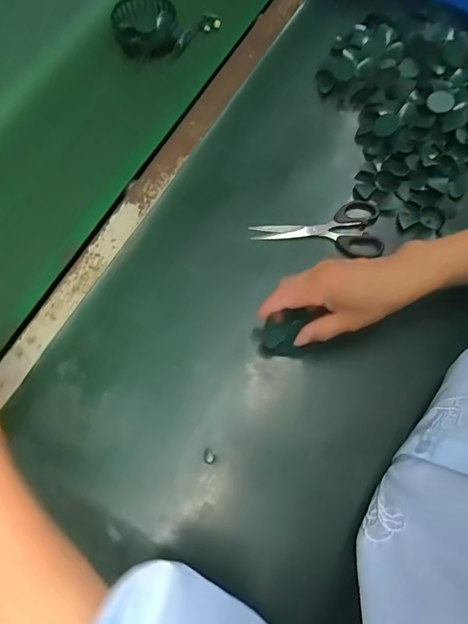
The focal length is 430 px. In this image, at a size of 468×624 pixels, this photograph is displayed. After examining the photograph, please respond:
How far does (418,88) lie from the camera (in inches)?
20.64

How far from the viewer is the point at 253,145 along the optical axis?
0.53 meters

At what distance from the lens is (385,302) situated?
38.7 cm

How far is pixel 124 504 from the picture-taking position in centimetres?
41.6

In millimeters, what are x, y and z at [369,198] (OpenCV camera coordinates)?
(164, -136, 517)

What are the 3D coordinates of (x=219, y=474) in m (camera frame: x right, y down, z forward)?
(-0.014, 0.159, 0.420)

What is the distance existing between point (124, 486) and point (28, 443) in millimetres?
103

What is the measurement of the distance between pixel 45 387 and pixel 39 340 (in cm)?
5.6

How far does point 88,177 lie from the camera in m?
1.01

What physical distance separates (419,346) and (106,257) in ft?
1.20

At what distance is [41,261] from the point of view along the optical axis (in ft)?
3.59

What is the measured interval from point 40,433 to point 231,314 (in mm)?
232

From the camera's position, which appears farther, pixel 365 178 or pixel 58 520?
pixel 365 178

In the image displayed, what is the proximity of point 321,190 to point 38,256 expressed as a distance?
2.654 feet

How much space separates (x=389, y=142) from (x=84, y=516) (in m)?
0.53

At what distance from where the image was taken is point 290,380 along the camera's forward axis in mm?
457

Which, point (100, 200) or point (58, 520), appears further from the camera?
point (100, 200)

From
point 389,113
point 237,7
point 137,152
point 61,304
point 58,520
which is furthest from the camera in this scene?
point 137,152

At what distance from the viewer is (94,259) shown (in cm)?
49.8

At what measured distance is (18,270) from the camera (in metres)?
1.09

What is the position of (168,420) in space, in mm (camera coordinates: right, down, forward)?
(-67, 112, 443)

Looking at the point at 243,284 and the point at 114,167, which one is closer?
the point at 243,284

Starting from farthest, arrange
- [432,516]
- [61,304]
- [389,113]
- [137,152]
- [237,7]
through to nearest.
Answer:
[137,152]
[237,7]
[389,113]
[61,304]
[432,516]
